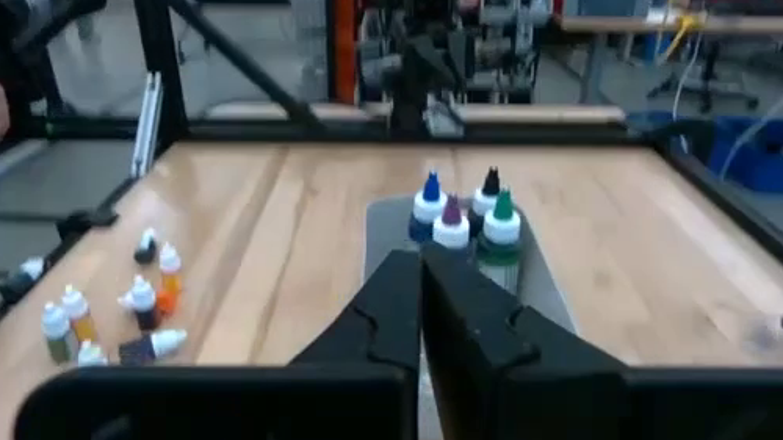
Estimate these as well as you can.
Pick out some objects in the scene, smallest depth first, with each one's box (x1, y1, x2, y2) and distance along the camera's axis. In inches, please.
small dropper bottle: [77, 340, 108, 366], 13.5 in
green-capped paint bottle: [476, 189, 521, 294], 15.3 in
small dropper bottle: [61, 285, 97, 343], 15.5 in
blue-capped paint bottle: [409, 172, 448, 243], 16.2 in
black-capped paint bottle: [468, 168, 501, 238], 16.5 in
small dropper bottle: [160, 243, 182, 296], 17.7 in

